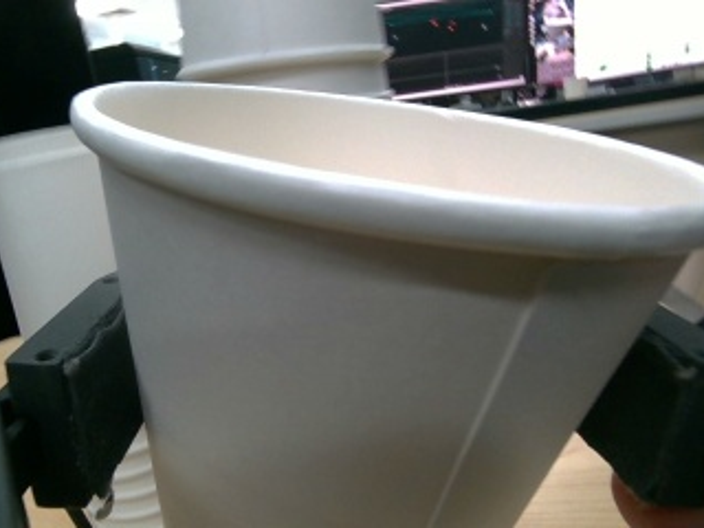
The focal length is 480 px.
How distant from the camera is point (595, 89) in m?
1.81

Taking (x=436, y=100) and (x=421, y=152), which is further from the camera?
(x=436, y=100)

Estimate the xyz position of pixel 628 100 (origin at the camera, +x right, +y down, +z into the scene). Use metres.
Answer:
(0.644, -0.386, 1.180)

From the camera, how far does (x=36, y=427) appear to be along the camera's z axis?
0.203 ft

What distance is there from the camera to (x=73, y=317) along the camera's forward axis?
0.235ft

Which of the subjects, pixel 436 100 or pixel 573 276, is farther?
pixel 436 100

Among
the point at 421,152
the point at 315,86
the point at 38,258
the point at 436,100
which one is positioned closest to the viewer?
the point at 421,152

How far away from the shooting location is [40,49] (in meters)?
1.21

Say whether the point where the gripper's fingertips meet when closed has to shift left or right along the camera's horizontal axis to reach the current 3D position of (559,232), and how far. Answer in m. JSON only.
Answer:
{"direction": "right", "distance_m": 0.019}

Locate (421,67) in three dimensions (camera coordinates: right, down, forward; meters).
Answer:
(0.255, -0.739, 1.820)

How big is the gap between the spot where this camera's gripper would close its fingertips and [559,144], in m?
0.05

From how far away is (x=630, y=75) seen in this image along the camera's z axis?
1784 millimetres

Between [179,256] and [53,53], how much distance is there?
151.0 cm

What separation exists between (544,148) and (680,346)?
0.04 m

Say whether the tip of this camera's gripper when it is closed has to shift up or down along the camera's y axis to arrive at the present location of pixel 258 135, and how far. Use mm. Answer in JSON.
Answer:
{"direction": "up", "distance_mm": 35}

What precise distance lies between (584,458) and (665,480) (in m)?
0.29

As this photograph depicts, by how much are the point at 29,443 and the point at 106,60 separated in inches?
63.73

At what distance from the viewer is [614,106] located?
1185mm

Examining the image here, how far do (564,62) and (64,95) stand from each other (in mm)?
1703

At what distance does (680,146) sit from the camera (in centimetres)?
155.8

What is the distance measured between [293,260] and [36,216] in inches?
7.67

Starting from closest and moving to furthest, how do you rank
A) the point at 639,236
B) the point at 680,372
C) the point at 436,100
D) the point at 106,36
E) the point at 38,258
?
1. the point at 639,236
2. the point at 680,372
3. the point at 38,258
4. the point at 106,36
5. the point at 436,100

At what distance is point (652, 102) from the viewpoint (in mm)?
1177

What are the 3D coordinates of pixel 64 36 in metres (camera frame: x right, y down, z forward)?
(-0.764, -0.607, 1.199)

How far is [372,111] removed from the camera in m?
0.11

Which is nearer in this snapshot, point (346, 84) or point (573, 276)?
point (573, 276)

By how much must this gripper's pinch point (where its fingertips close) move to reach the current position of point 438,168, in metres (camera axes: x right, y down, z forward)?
(0.021, -0.029, 0.001)
